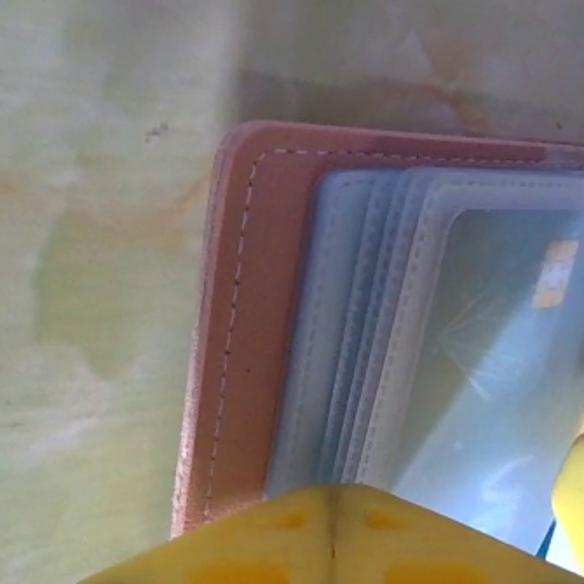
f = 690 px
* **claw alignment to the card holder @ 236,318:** Left: 11 mm / up: 28 mm
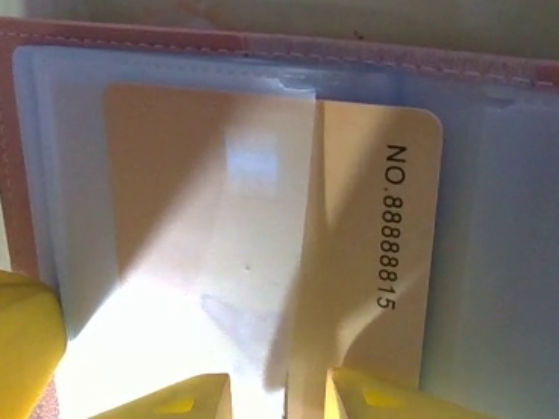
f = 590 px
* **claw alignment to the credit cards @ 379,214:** Right: 15 mm / up: 29 mm
